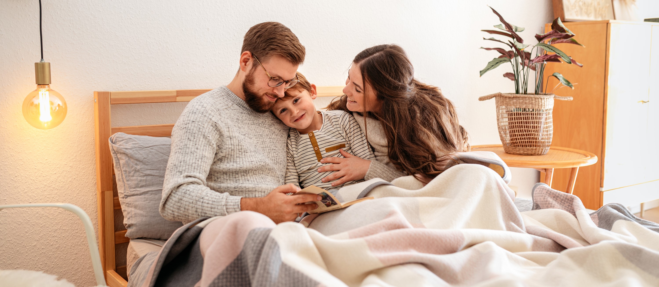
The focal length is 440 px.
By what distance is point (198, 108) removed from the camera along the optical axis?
128 centimetres

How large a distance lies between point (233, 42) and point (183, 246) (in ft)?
3.45

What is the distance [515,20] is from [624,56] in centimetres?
63

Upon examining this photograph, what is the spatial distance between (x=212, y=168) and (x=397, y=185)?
55cm

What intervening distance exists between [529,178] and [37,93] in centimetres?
277

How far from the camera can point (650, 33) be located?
264cm

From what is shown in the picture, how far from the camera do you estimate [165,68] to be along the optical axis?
163cm

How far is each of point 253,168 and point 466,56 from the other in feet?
5.42

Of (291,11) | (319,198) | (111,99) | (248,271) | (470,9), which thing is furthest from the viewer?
(470,9)

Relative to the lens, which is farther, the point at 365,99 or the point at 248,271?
the point at 365,99

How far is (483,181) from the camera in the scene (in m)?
1.11

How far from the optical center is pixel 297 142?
1531 mm

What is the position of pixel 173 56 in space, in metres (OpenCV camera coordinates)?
(-0.58, -0.32, 1.65)

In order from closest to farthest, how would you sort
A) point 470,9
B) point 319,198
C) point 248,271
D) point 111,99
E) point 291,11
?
point 248,271 < point 319,198 < point 111,99 < point 291,11 < point 470,9

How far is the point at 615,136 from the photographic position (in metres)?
2.57

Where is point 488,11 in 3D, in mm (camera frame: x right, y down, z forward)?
(907, -758, 2531)

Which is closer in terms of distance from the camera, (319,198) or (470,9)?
(319,198)

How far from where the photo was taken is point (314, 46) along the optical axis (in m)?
2.00

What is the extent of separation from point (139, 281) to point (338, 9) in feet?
4.78

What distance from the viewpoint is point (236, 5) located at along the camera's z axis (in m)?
1.77

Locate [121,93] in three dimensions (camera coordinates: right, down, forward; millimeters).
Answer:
(-698, -168, 1486)

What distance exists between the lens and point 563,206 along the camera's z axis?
1.25 metres

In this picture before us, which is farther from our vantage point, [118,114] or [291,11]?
[291,11]
